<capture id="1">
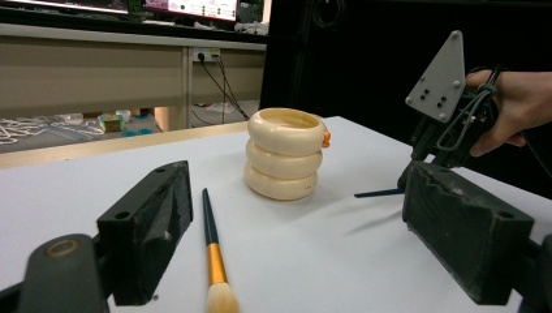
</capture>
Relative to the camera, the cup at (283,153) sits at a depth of 13 in.
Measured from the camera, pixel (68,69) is 52 in away.
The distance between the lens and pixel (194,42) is 60 in.
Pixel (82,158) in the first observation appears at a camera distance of 16 in.
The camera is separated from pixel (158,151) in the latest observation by 18 in.
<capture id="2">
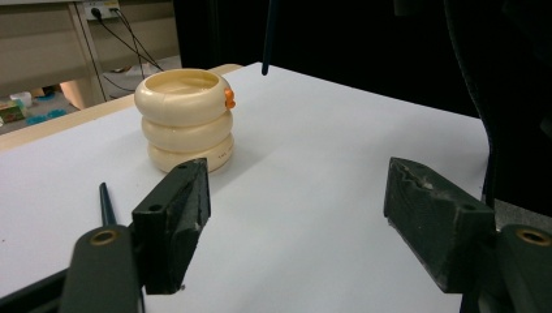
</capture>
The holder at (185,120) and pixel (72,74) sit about 60 in from each other.
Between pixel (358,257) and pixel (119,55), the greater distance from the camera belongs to pixel (119,55).
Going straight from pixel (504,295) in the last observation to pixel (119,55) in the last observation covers 72 in.
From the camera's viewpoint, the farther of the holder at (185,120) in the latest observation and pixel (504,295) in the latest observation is the holder at (185,120) in the latest observation.
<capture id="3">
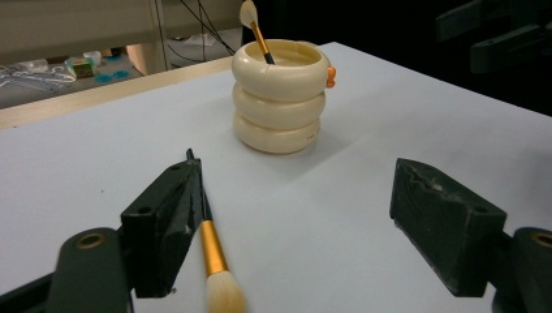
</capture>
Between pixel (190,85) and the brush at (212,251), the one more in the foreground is the brush at (212,251).
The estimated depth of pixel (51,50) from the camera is 50 in.
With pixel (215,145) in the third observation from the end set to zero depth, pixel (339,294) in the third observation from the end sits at -10 in.
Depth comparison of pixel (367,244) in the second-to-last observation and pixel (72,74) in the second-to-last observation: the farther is pixel (72,74) in the second-to-last observation.
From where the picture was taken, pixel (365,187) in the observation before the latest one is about 13 in away.
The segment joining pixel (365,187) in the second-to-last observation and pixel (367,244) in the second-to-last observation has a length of 3 in.
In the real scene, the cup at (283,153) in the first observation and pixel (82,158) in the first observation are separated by 11 in, point to point.
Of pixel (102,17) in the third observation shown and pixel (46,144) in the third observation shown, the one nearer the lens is pixel (46,144) in the third observation shown.
